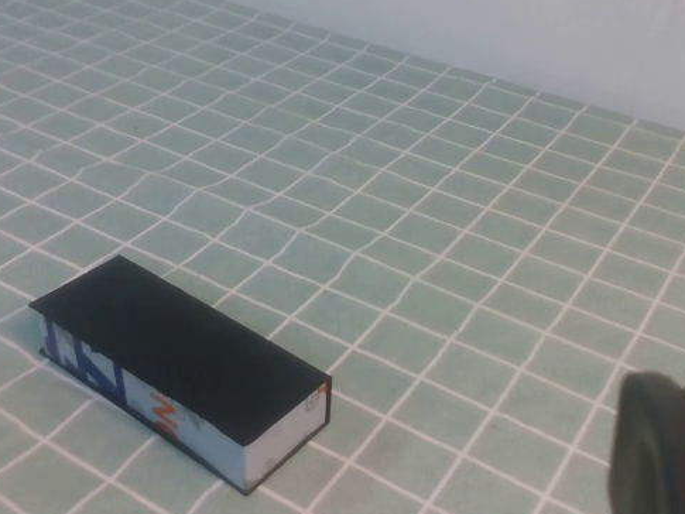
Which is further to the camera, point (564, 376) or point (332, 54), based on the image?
point (332, 54)

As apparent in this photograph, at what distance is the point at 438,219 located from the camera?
2.112ft

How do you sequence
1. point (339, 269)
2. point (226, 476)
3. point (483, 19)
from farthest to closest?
1. point (483, 19)
2. point (339, 269)
3. point (226, 476)

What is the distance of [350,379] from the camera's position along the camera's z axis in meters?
0.496

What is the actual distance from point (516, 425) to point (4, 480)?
268 millimetres

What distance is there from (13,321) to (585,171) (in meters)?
0.456

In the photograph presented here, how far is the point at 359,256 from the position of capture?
60.0cm

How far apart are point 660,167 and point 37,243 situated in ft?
1.635

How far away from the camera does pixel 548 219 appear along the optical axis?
652 millimetres

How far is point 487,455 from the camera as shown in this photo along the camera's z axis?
1.492 ft

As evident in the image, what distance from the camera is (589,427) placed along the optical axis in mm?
476

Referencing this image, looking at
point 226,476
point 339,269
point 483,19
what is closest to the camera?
point 226,476

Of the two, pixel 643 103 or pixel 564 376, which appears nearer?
pixel 564 376

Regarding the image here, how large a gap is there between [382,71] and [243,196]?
0.271 metres

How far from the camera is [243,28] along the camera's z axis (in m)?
0.926

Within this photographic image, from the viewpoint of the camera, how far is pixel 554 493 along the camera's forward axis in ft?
1.431

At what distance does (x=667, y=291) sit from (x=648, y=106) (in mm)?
255

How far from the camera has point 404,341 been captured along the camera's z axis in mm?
526

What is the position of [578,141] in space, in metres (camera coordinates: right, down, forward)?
(0.208, -0.101, 0.755)

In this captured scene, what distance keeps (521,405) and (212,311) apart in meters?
0.184

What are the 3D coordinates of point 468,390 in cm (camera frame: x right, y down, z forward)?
(7.3, 7.8, 49.3)

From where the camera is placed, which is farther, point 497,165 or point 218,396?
point 497,165

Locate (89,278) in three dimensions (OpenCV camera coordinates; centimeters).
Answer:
(-14.6, 1.3, 50.0)
